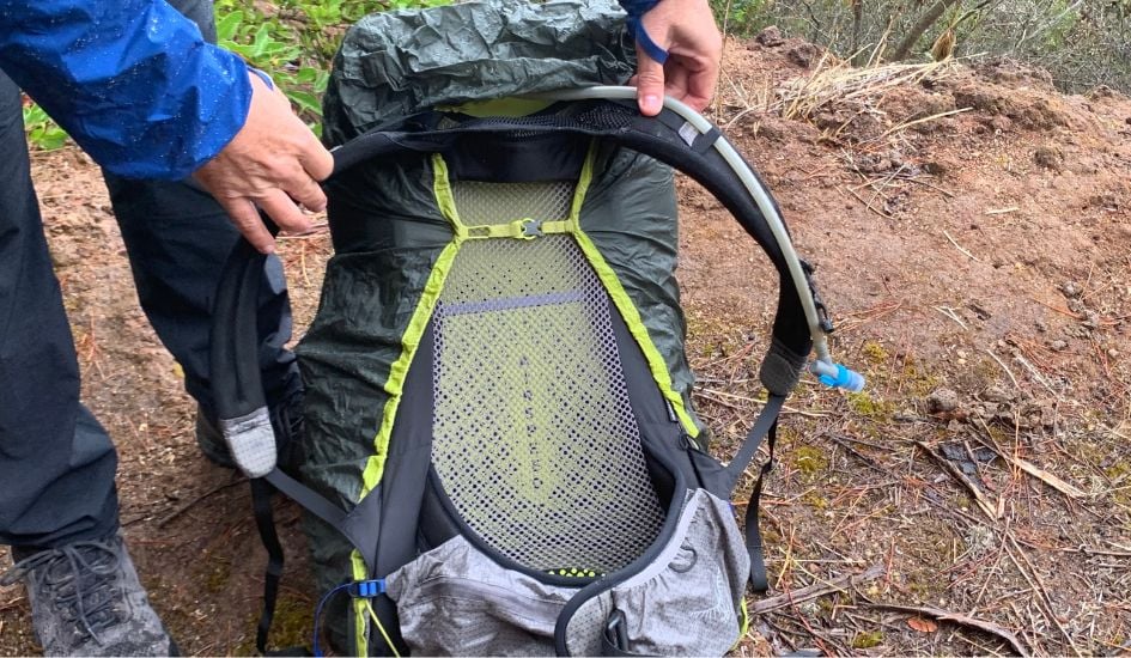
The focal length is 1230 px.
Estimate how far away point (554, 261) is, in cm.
120.4
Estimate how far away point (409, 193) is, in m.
1.164
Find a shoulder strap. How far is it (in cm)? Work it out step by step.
Location: (640, 140)
Endpoints: (368, 133), (827, 327)
Size in pixels = √((827 - 368)² + (327 - 133)²) = 498 px
Physical size ≈ 45.1 cm
Distance = focal length × physical size / size in pixels = 1230 × 45.1 / 498 = 111.4 cm
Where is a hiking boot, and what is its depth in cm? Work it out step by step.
Location: (278, 422)
Endpoints: (196, 444), (302, 424)
Size in pixels = √((302 - 196)² + (444 - 424)²) = 108 px
Physical size ≈ 11.6 cm
Distance = focal length × physical size / size in pixels = 1230 × 11.6 / 108 = 132.1 cm
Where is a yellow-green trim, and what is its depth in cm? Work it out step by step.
Location: (625, 300)
Endpoints: (582, 166), (692, 437)
Size in pixels = √((692 - 582)² + (437 - 166)²) = 292 px
Physical size ≈ 28.6 cm
Distance = focal length × physical size / size in pixels = 1230 × 28.6 / 292 = 120.5 cm
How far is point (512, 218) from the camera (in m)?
1.197
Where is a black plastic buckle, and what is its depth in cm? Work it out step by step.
Location: (818, 299)
Endpoints: (802, 259), (829, 333)
Size in pixels = √((829 - 802)² + (333 - 259)²) = 79 px
Physical size ≈ 7.2 cm
Distance = focal length × physical size / size in pixels = 1230 × 7.2 / 79 = 112.1 cm
